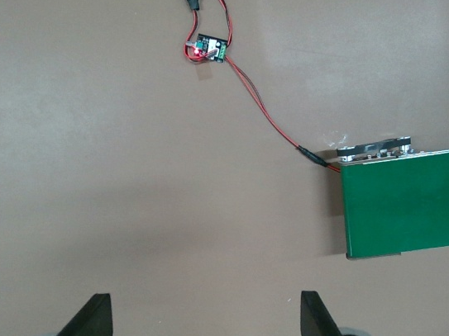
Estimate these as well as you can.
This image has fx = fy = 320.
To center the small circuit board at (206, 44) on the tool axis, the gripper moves 25 millimetres left and 244 millimetres up.
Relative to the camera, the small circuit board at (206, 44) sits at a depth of 508 millimetres.
